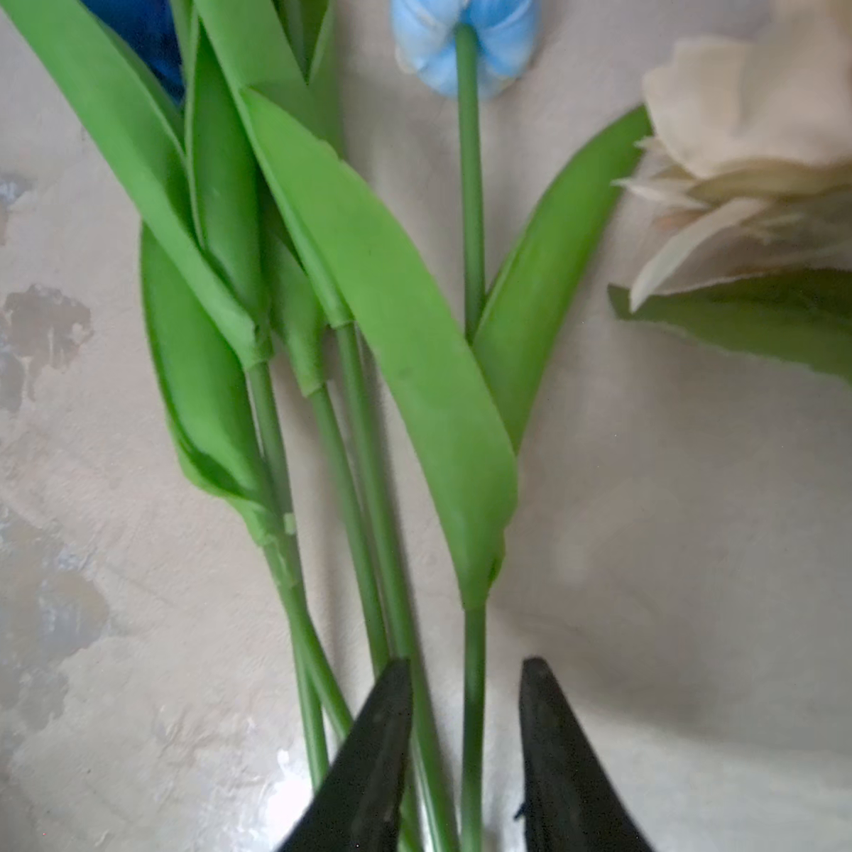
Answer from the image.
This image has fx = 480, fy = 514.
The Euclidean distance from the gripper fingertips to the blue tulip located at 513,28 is 13.3cm.
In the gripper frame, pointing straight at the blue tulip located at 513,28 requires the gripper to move up.
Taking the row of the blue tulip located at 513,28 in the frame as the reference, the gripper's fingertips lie below it.
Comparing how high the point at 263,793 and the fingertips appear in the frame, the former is lower.
